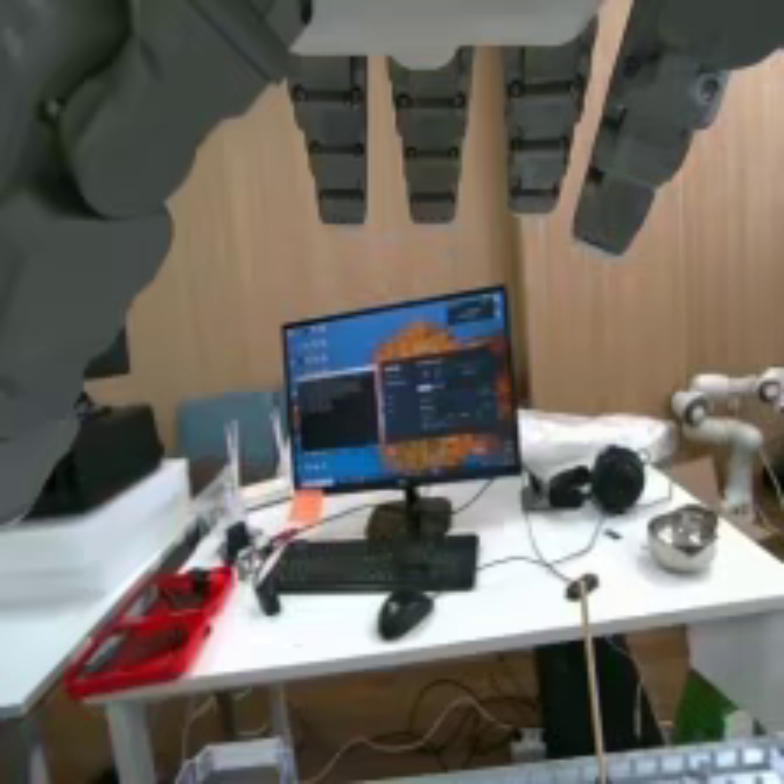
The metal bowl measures 112 mm across.
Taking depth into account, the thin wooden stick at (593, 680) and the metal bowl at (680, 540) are 551 mm apart.
